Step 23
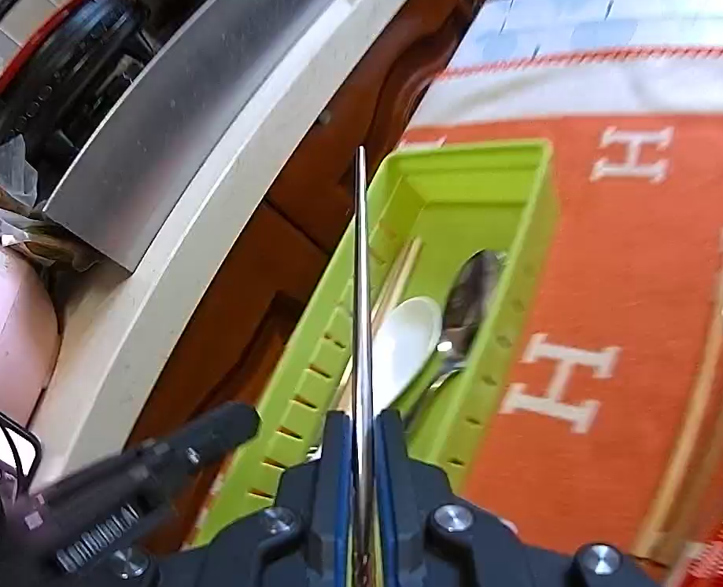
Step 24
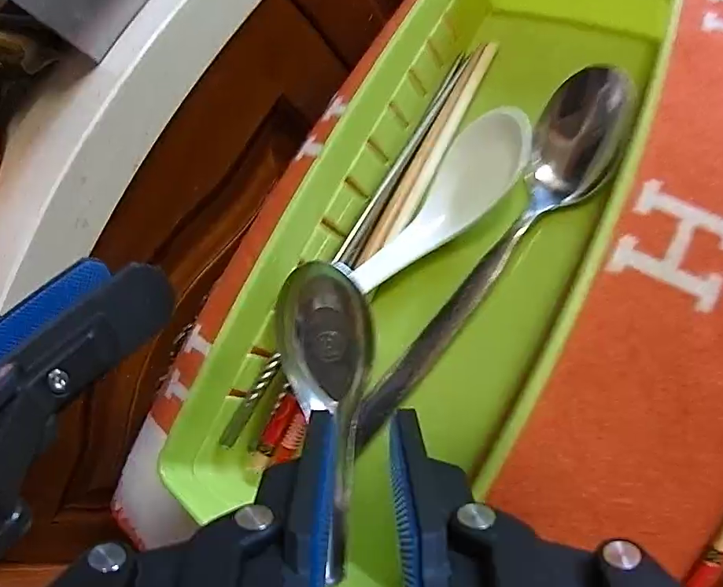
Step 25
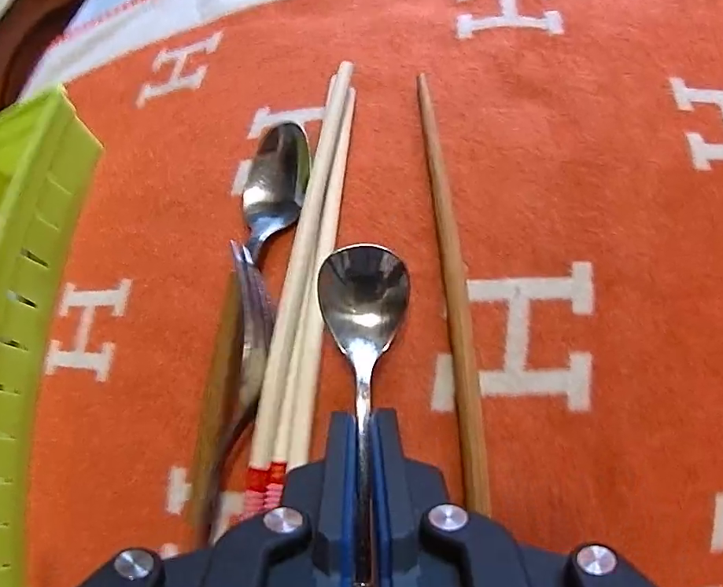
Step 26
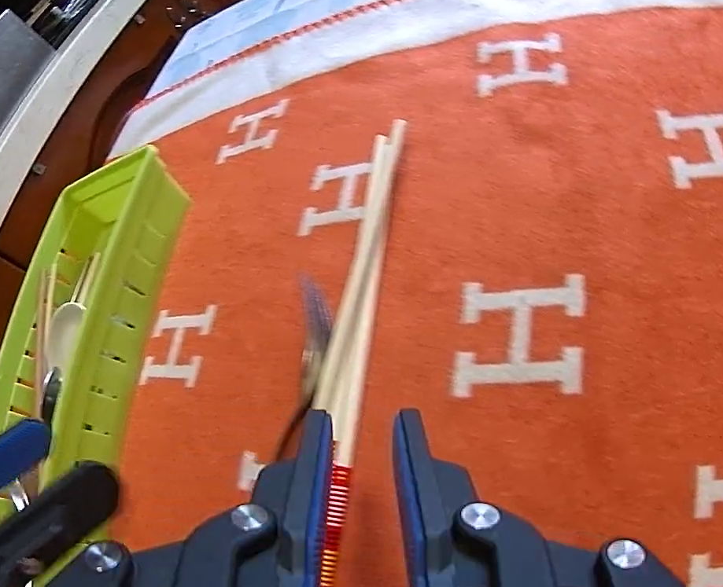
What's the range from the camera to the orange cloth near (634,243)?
15.9 centimetres.

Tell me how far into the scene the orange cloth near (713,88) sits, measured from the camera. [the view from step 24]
16.5 centimetres.

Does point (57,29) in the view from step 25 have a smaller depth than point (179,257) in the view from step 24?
Nope.

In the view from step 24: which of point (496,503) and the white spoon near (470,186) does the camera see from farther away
The white spoon near (470,186).

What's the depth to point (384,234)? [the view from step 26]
21.1 centimetres.

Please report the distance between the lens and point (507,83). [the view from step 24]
21.4 centimetres.

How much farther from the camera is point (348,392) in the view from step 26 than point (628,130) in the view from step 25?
3.5 centimetres.

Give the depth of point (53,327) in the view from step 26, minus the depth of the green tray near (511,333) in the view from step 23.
3.5 centimetres.

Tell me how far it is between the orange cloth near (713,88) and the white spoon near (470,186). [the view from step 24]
13.3 centimetres.

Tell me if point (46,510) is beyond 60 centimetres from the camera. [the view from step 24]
Nope.

